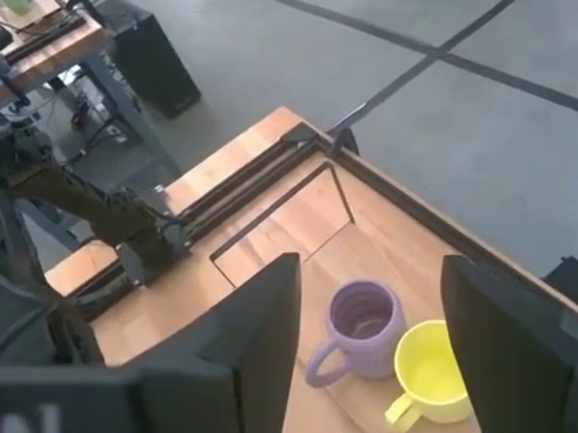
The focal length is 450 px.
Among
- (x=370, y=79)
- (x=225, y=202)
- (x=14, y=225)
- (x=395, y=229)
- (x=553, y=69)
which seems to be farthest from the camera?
(x=370, y=79)

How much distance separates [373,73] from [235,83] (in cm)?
98.7

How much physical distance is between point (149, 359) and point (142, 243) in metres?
0.795

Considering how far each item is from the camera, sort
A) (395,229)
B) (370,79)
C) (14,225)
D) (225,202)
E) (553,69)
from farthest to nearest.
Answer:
1. (370,79)
2. (553,69)
3. (225,202)
4. (395,229)
5. (14,225)

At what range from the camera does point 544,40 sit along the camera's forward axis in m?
2.286

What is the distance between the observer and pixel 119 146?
2.714 m

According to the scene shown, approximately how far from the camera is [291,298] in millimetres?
90

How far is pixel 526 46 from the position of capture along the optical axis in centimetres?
230.6

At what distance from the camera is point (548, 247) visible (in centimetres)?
154.6

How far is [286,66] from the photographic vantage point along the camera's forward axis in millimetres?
2988

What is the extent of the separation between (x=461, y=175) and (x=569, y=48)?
104.0 centimetres

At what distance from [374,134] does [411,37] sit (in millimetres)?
898

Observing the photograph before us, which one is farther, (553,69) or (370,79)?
(370,79)

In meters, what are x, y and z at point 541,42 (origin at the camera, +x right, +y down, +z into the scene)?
(1.387, -0.959, 2.286)

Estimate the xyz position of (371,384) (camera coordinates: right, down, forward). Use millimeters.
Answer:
(112, 225, 595)

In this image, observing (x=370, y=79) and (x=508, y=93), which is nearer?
(x=508, y=93)

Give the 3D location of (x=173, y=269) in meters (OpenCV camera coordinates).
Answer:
(-0.215, 0.100, 0.870)

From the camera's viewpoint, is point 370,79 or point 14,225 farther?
point 370,79

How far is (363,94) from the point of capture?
2493mm

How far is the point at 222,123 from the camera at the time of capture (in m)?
2.803

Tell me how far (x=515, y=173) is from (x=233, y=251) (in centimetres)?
146.0

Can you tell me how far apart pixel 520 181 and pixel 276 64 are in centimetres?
188.3

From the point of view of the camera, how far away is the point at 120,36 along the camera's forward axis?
2665 mm
